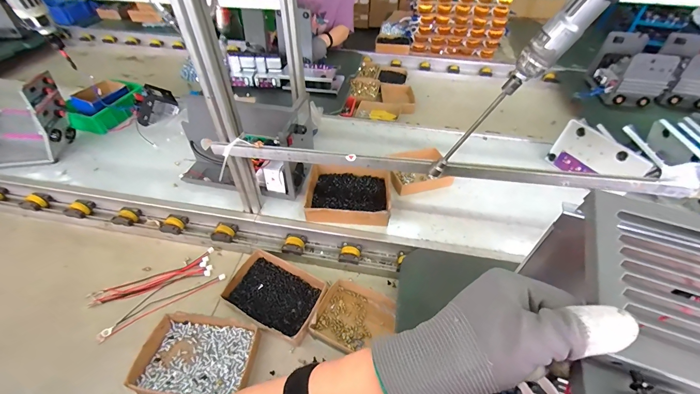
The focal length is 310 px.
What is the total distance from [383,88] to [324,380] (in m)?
1.397

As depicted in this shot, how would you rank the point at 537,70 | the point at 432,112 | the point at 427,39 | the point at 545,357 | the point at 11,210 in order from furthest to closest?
the point at 427,39
the point at 432,112
the point at 11,210
the point at 537,70
the point at 545,357

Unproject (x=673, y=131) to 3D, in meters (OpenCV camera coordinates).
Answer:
(0.942, -0.192, 0.898)

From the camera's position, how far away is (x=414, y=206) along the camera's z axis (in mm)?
862

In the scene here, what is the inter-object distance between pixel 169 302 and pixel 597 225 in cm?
83.7

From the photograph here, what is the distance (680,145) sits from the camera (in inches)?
34.45

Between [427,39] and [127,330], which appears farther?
[427,39]

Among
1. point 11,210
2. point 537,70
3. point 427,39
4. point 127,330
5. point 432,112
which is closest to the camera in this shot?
point 537,70

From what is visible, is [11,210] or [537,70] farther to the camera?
[11,210]

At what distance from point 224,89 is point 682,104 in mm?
1704

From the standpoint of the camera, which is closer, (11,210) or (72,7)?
(11,210)

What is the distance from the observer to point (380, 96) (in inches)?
56.31

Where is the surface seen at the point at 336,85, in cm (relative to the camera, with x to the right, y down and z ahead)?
(-5.7, -46.7, 129.3)

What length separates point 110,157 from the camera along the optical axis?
0.999 metres

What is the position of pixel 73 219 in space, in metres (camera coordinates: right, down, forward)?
(-0.779, 0.063, 0.869)

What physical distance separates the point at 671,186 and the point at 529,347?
22.22 inches

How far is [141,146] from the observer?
103.2 centimetres

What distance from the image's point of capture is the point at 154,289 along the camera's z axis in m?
0.765

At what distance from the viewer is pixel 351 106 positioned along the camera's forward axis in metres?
1.297

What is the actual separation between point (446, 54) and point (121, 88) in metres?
1.463

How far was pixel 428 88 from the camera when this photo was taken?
5.031 ft

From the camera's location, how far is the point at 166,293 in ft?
2.490

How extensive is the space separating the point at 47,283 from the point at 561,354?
1.089 metres
